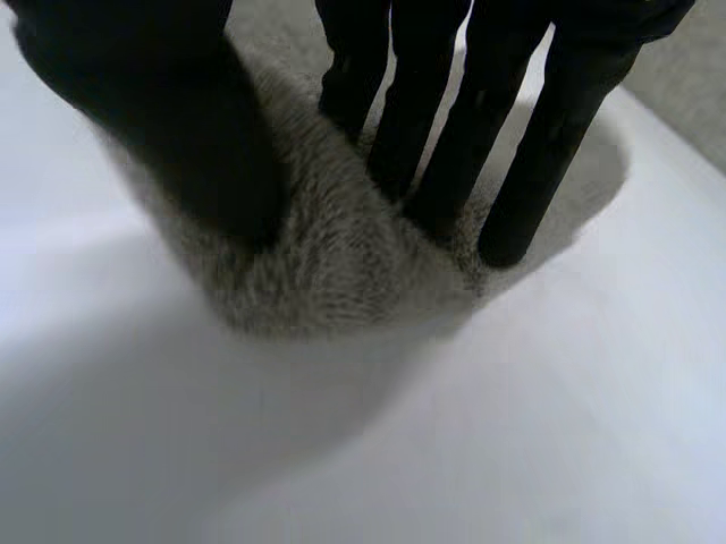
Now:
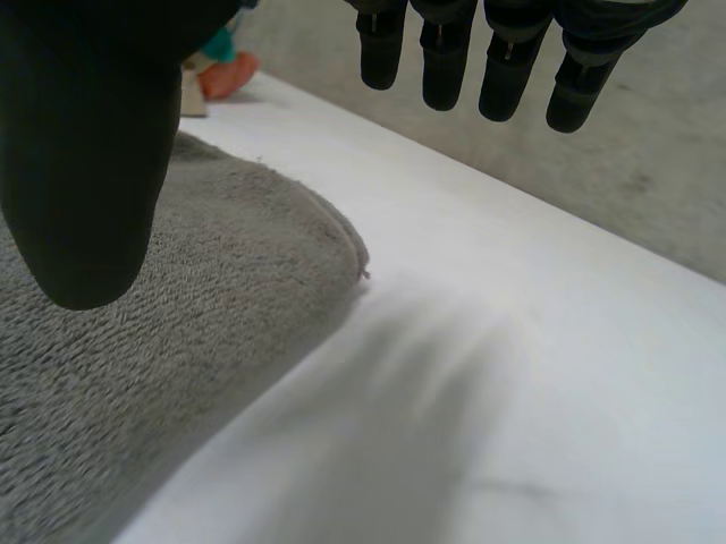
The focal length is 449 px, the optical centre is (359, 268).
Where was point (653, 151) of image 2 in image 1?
out of view
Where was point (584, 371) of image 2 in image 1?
[609, 208]
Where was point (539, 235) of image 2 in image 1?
[611, 111]
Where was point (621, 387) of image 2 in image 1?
[638, 233]
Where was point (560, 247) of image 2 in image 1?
[628, 128]
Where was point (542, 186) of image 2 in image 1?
[634, 76]
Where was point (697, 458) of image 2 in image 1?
[683, 300]
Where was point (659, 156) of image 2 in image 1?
out of view
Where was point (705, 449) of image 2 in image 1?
[694, 299]
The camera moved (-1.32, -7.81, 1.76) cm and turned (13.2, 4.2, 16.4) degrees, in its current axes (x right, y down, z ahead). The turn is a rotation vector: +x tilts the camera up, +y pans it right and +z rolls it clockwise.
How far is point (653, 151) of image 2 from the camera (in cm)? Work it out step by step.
In image 1: out of view, so can't triangulate
Depth ~ 54.7 cm
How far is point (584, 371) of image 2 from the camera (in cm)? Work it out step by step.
In image 1: (609, 208)
Lens distortion: small
Corrected for the turn = (609, 208) rotated by (-13.2, -4.2, -16.4) degrees = (552, 251)
Shift in y = 251 - 371 = -120 px
Pixels from centre = 251 - 268 = -17 px
Depth = (focal length * move down - pixels from centre * move ahead) / shift = (449 * (-7.81) - (-17) * 1.76) / (-120) = (-3506.69 - (-29.92)) / (-120) = -3476.77 / (-120) = 29.0 cm
